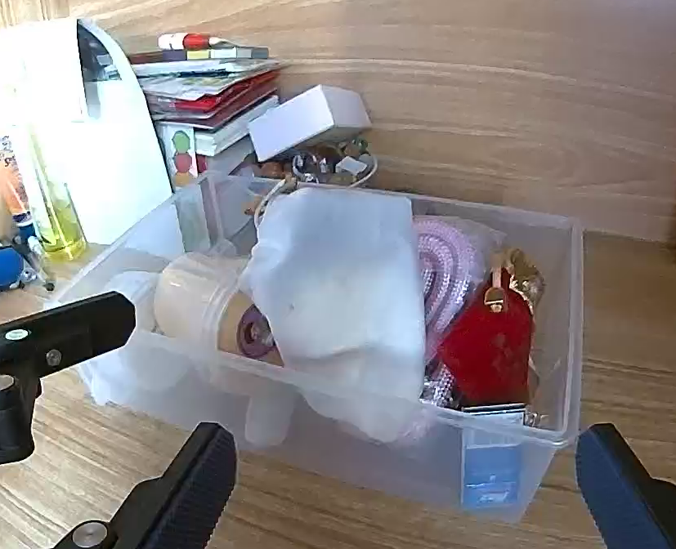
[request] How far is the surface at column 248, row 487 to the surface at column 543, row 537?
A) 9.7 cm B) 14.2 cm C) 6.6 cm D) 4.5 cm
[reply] B
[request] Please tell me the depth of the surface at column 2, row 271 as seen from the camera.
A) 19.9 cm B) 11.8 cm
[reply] A
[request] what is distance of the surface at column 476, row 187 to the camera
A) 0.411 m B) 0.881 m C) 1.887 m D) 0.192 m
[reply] A
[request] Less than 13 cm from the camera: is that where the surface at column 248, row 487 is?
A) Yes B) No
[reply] B
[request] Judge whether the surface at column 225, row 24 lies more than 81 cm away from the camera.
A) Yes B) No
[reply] B
